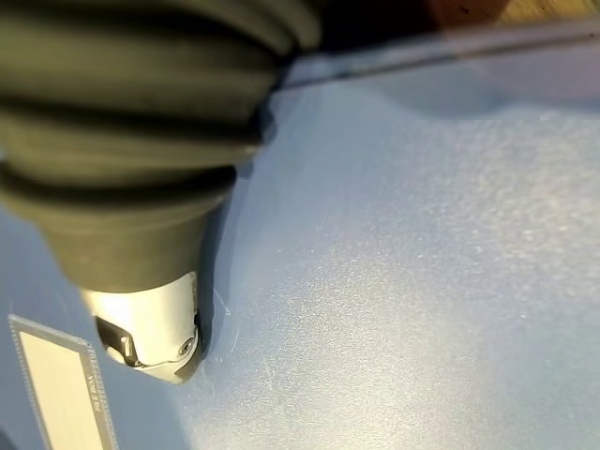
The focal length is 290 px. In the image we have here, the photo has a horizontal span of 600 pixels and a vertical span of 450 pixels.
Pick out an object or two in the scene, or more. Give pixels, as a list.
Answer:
- white label (61, 381)

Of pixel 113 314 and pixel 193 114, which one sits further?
pixel 113 314

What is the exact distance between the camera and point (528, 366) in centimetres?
9.8

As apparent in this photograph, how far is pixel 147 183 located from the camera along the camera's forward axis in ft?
0.263

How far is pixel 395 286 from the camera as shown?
0.335 feet

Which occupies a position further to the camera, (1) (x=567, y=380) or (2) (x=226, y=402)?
(2) (x=226, y=402)

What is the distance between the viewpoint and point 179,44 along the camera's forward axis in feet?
0.213

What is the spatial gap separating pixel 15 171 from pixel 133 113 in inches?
1.59

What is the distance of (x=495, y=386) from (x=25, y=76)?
160mm

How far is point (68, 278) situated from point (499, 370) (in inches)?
6.04

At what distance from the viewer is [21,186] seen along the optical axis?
0.080m

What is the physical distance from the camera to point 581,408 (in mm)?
93

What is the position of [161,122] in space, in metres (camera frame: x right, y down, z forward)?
(-0.030, -0.028, 0.071)

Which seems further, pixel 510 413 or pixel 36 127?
pixel 510 413

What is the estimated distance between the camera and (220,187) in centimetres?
9.0

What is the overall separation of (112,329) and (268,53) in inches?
4.21

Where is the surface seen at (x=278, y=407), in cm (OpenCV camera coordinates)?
(-0.3, 8.2, 14.5)

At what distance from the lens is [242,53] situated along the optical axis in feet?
0.241
